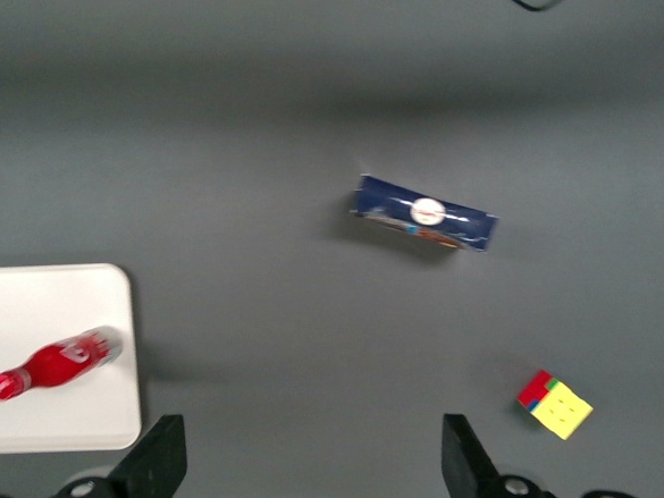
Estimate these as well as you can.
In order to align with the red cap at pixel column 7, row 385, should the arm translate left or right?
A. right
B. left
B
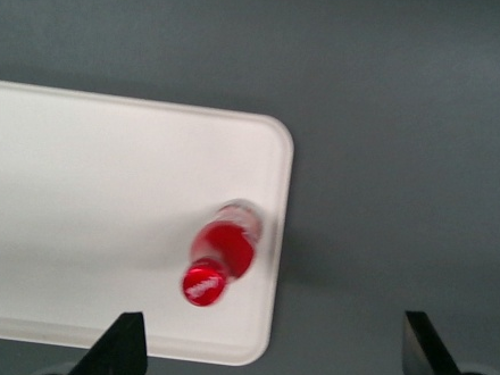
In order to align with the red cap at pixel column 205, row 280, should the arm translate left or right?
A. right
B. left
B
